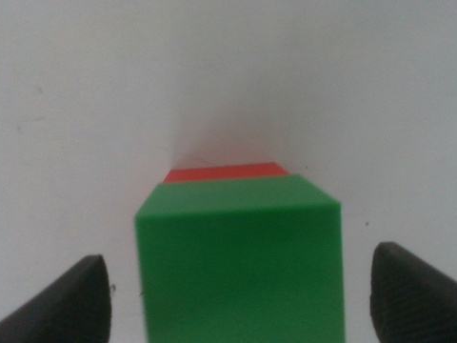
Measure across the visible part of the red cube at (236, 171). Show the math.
Actual size: about 5.2 cm
Endpoints: (165, 176), (283, 168)
Size in the image = sqrt((283 - 165)^2 + (176 - 168)^2) = 118 px
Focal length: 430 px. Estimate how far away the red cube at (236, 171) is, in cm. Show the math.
Distance from the camera = focal length * actual size / size in the image = 430 * 5.2 / 118 = 18.9 cm
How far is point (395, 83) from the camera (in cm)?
19.2
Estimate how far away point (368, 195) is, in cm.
19.7
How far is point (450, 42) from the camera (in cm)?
19.2
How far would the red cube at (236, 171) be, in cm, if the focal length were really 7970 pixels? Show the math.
Distance from the camera = focal length * actual size / size in the image = 7970 * 5.2 / 118 = 351.2 cm
